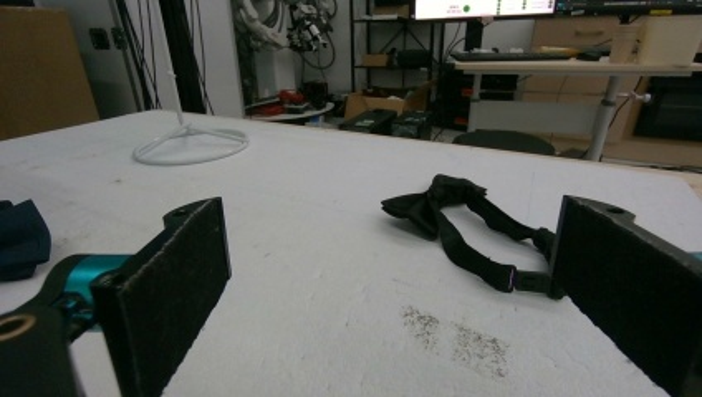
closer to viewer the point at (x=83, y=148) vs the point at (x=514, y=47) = the point at (x=83, y=148)
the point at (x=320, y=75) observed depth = 3.367 metres
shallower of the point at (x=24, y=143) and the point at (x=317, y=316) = the point at (x=317, y=316)
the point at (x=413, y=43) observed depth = 2.995 metres
